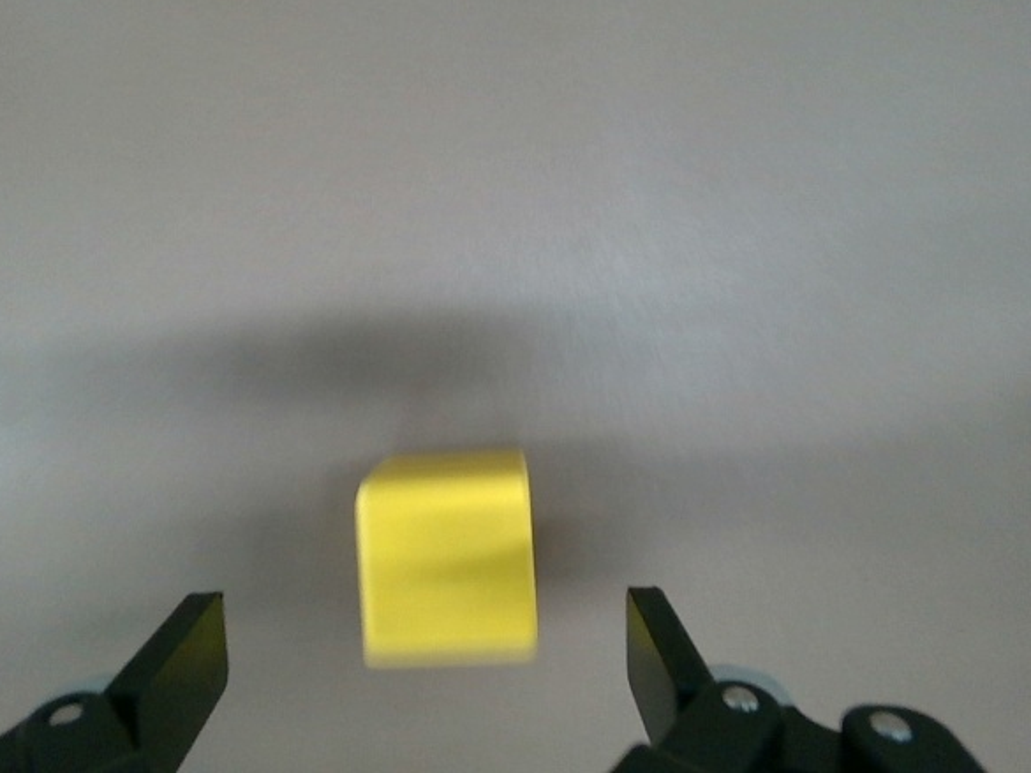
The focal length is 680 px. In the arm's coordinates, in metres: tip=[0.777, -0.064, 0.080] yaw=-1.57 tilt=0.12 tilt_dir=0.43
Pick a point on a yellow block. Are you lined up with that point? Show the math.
Yellow block: pixel (446, 553)
Where the gripper would land: (438, 560)
Error right in the picture ~ 0.002 m
Error up in the picture ~ 0.002 m
Picture right, in the arm's axes = (cos(yaw), sin(yaw)) = (cos(-1.57), sin(-1.57)) = (0.001, -1.000)
Picture up, in the arm's axes = (-sin(yaw), cos(yaw)) = (1.000, 0.001)
Move = error right * picture right + error up * picture up = 0.002 * (0.001, -1.000) + 0.002 * (1.000, 0.001) = (0.002, -0.002) m
New position = tip + move = (0.777, -0.064) + (0.002, -0.002) = (0.779, -0.066) m
Distance to move = sqrt(0.002**2 + (-0.002)**2) = 0.003 m
Lined up (within 0.02 m)? 0.003 < 0.02, so yes
